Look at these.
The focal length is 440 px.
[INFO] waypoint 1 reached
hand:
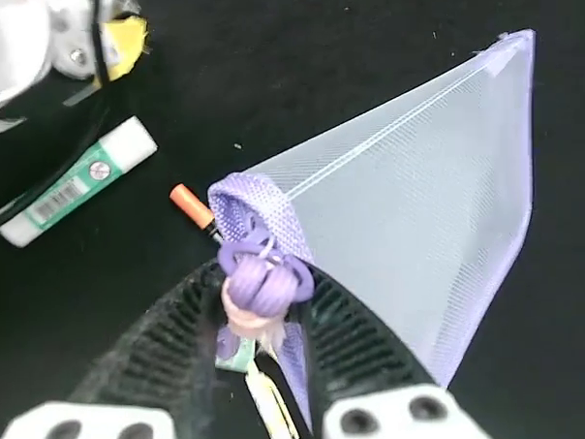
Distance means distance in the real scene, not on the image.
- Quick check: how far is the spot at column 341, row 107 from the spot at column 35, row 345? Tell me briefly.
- Looks like 21.0 cm.
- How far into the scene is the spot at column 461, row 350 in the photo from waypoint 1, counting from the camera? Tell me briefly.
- The depth is 26.0 cm.
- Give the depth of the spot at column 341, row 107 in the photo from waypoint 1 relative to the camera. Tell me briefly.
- I'd say 25.9 cm.
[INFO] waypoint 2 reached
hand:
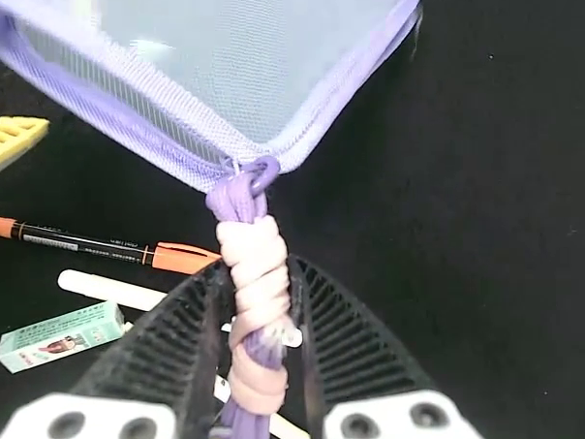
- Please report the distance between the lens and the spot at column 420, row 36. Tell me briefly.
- Maybe 29.9 cm.
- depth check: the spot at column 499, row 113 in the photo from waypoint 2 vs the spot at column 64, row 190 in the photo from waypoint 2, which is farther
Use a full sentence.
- The spot at column 499, row 113 in the photo from waypoint 2 is further.
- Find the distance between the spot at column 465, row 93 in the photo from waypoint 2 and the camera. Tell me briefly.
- Around 30.4 cm.
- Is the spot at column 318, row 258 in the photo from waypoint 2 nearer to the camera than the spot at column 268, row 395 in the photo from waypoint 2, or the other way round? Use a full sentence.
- It's the spot at column 268, row 395 in the photo from waypoint 2.
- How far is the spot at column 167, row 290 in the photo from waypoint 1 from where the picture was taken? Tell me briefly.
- It's about 23.9 cm away.
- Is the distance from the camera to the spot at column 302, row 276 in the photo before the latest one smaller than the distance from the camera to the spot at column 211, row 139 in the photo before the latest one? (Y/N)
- Y
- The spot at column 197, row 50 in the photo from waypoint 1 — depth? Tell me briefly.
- It's about 23.5 cm away.
